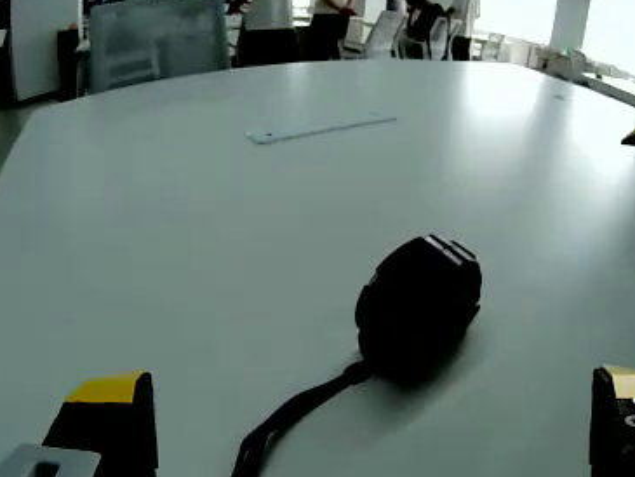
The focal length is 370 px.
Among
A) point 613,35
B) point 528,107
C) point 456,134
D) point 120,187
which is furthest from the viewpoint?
point 613,35

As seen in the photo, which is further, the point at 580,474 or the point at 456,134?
the point at 456,134

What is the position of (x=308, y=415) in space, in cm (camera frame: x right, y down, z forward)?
(-1.0, 11.3, 21.8)

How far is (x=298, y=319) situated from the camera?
0.928 feet

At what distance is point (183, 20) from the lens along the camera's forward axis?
101.8 cm

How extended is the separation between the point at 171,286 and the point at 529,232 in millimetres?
375

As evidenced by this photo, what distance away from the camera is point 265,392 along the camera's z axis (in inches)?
9.10

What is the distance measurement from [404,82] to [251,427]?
0.946 meters

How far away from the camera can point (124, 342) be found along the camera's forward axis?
0.840 ft

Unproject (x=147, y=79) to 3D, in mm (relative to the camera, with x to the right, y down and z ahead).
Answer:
(-563, -471, 1004)

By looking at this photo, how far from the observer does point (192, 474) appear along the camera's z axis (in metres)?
0.180

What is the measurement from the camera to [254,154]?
0.524 meters

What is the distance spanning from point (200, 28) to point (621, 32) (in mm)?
5994

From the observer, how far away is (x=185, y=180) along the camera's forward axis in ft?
1.507

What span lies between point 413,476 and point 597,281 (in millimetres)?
275

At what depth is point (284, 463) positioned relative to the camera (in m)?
0.191

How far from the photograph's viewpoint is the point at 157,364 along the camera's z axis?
0.243 m

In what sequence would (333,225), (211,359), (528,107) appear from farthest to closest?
1. (528,107)
2. (333,225)
3. (211,359)

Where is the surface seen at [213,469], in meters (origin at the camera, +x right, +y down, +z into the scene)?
(-0.069, 0.137, 0.185)

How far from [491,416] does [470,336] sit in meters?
0.072

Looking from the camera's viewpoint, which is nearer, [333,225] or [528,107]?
[333,225]

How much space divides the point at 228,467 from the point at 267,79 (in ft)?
3.003

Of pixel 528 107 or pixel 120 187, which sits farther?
pixel 528 107
